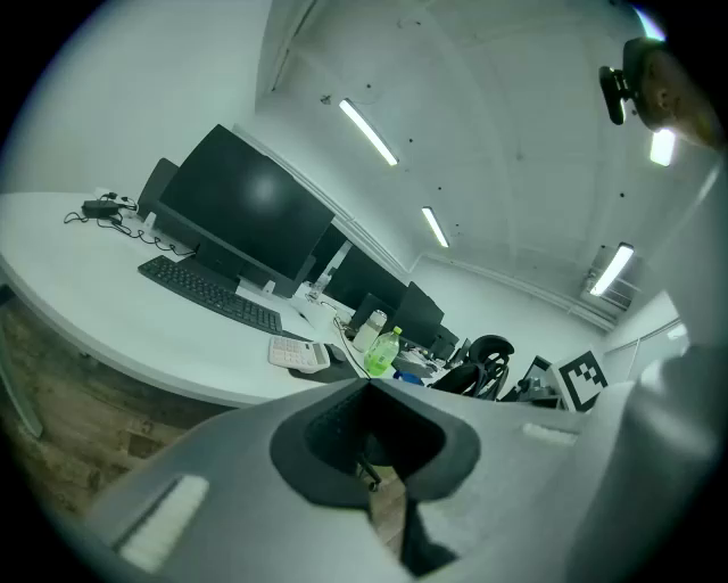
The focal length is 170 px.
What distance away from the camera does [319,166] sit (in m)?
2.74

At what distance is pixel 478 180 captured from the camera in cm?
218.3

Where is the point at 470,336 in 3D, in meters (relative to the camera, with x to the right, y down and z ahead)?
(2.127, 0.897, 3.112)

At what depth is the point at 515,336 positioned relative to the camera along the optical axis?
104.13 inches

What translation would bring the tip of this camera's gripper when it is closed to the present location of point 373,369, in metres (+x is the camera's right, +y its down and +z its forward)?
(0.022, 0.232, 0.493)

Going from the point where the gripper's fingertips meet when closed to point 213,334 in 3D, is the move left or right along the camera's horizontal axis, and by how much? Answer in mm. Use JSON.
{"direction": "left", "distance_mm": 319}

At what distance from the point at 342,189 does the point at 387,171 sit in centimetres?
94.5

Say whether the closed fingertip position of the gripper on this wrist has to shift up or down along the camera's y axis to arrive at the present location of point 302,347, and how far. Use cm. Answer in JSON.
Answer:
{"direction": "down", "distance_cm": 9.5}

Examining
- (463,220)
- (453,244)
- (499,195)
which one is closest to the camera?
(499,195)

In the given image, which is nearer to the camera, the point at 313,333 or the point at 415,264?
the point at 313,333

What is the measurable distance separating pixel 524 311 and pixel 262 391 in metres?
4.21

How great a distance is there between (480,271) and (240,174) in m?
4.37

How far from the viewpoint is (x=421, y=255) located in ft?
15.25

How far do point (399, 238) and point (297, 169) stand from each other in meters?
2.74

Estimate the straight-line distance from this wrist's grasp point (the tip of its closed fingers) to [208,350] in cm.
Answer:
32.1

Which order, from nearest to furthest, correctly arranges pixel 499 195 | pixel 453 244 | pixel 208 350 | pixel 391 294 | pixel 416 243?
pixel 208 350 → pixel 391 294 → pixel 499 195 → pixel 453 244 → pixel 416 243

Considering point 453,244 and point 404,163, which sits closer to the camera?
point 404,163

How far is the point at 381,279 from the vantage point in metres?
1.24

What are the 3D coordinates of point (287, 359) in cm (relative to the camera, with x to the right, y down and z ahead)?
(-17.8, 15.3, 35.7)

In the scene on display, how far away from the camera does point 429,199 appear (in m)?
3.12

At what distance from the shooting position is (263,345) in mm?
370

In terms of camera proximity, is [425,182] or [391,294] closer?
[391,294]

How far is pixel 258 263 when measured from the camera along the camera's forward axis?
1.667ft

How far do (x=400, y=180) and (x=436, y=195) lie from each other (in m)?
0.75

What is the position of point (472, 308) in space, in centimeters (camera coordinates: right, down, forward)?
(230.4, 33.7, 333.6)

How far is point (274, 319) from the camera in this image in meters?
0.49

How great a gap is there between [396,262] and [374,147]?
2.53 meters
